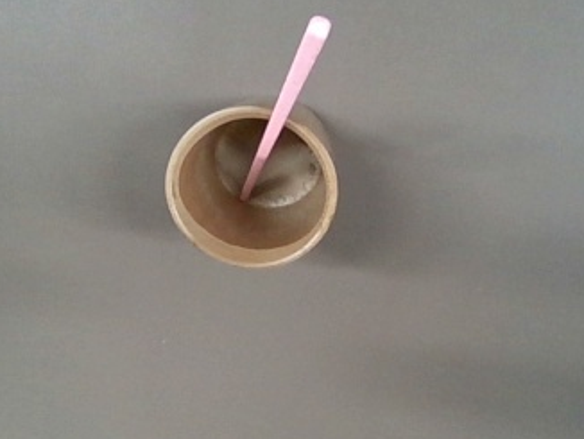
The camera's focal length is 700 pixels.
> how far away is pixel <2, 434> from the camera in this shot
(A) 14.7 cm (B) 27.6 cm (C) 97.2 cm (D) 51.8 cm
D
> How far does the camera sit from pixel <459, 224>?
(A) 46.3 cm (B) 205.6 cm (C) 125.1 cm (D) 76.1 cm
A
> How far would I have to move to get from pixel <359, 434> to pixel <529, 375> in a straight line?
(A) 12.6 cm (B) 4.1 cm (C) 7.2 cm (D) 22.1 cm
A
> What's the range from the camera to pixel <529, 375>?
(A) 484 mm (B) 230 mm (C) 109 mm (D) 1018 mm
A
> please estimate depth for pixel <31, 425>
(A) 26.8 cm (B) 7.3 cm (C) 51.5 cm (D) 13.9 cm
C
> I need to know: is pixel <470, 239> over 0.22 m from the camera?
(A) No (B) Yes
B
